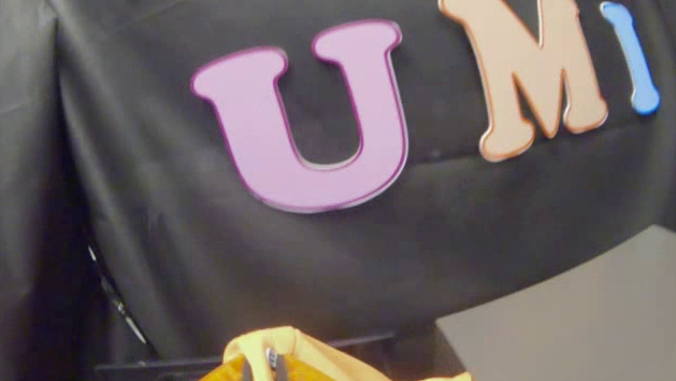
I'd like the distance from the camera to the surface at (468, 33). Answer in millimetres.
~478 millimetres
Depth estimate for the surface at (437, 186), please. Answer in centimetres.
~54.1 centimetres
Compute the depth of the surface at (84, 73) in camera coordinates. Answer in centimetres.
~43.4 centimetres
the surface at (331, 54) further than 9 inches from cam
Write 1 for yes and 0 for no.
1
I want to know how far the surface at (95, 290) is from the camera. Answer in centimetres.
~44.0 centimetres
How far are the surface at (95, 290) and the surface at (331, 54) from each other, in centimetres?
~55.7 centimetres
